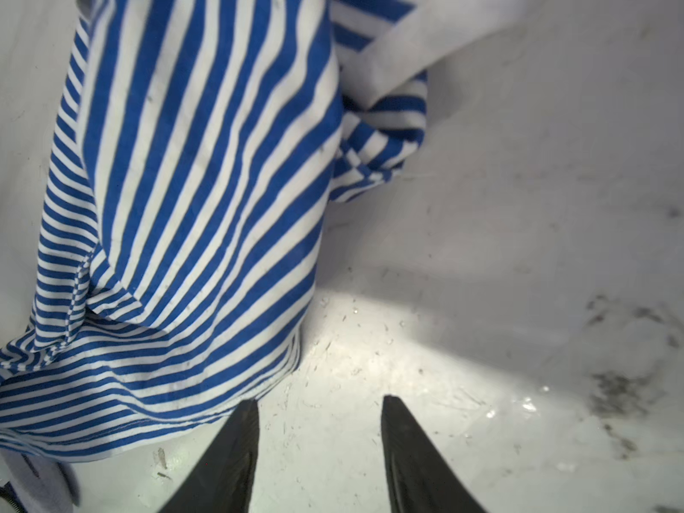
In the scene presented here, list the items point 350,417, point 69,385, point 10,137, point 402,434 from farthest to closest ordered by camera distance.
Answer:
1. point 10,137
2. point 69,385
3. point 350,417
4. point 402,434

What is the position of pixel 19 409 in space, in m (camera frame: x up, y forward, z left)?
(-0.101, 0.185, 0.227)

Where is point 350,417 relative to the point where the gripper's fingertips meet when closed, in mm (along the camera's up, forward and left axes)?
(-23, 43, -13)

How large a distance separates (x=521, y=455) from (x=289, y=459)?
11.2 cm

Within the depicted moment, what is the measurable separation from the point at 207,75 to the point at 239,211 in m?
0.039

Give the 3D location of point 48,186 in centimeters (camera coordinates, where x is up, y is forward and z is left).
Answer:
(3.8, 15.3, 17.2)

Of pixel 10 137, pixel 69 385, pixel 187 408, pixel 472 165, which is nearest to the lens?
pixel 472 165

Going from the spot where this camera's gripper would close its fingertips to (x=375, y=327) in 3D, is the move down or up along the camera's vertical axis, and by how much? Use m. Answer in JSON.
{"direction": "up", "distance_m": 0.020}

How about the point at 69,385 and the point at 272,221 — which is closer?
the point at 272,221

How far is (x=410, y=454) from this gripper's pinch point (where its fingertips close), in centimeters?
3.5

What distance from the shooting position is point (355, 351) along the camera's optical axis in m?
0.130

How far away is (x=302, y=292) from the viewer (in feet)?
0.320

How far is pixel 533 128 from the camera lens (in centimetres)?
9.0

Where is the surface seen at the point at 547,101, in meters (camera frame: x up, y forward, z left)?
(0.042, 0.088, -0.059)

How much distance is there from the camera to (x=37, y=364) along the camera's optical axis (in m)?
0.191

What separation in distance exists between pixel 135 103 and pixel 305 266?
68 millimetres

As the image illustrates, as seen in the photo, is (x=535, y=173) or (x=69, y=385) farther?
(x=69, y=385)

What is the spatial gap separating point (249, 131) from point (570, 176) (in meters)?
0.094

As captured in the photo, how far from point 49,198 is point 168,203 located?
0.390ft

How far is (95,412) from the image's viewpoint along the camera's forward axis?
0.646ft

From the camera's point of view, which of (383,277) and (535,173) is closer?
(535,173)

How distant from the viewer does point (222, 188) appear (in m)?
0.096

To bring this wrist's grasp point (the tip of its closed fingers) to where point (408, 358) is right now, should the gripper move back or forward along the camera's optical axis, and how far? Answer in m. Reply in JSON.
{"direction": "forward", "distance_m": 0.026}

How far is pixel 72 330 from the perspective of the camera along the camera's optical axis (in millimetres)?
189

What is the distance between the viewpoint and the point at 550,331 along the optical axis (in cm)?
10.0

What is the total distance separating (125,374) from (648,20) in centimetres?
26.9

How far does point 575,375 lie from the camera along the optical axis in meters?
0.100
